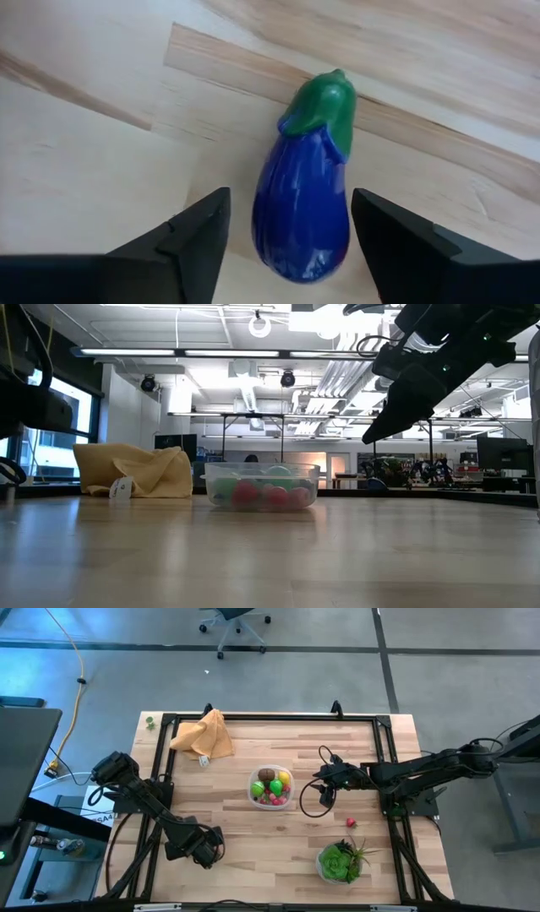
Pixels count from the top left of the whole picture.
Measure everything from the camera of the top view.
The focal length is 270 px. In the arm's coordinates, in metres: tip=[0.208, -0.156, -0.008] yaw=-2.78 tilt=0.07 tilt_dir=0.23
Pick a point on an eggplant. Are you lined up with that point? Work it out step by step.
Eggplant: at (305, 196)
Where the gripper would land: (297, 202)
Error right in the image ~ 0.002 m
Error up in the image ~ 0.013 m
Image right, in the arm's axes = (cos(yaw), sin(yaw)) = (cos(-2.78), sin(-2.78)) = (-0.935, -0.354)
Image up, in the arm's axes = (-sin(yaw), cos(yaw)) = (0.354, -0.935)
Move = error right * image right + error up * image up = 0.002 * (-0.935, -0.354) + 0.013 * (0.354, -0.935) = (0.003, -0.013) m
New position = tip + move = (0.208, -0.156) + (0.003, -0.013) = (0.211, -0.169) m
Distance to move = sqrt(0.003**2 + (-0.013)**2) = 0.013 m
Lined up (within 0.02 m)? 0.013 < 0.02, so yes
